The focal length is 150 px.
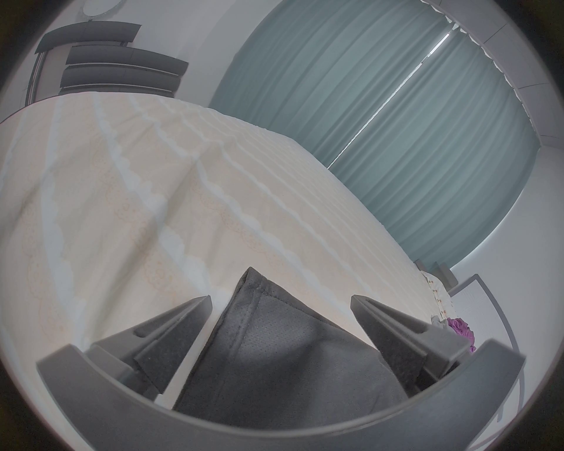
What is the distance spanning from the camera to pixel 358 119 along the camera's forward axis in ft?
3.34

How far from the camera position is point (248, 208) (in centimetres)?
16.9

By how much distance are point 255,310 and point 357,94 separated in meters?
1.56

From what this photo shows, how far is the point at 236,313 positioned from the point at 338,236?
242mm

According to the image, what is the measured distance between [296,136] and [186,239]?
143.9 cm

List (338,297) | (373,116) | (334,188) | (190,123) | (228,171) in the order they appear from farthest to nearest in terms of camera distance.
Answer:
(373,116), (334,188), (190,123), (228,171), (338,297)

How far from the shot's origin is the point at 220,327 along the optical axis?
0.07 m

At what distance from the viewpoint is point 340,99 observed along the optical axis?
1.01m

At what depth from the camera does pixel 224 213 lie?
141mm

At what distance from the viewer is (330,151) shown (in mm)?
1198

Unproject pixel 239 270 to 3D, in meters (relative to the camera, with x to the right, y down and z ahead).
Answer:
(-0.032, 0.034, 0.112)

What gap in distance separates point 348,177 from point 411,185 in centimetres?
55.4

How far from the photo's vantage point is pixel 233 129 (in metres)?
0.35

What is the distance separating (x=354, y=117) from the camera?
1.02 metres

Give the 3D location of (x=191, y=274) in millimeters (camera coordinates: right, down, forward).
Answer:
(-58, 32, 87)

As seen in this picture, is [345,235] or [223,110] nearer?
[345,235]

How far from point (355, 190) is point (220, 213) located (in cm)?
132.5

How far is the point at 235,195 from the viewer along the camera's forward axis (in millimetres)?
169

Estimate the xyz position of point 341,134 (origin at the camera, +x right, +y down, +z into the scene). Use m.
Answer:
(0.501, -0.770, 1.115)

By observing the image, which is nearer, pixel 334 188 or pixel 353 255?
pixel 353 255

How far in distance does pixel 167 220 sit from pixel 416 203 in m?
1.58

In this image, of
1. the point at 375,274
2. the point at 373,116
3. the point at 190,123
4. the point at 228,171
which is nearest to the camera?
the point at 228,171

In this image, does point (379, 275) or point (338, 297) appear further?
point (379, 275)
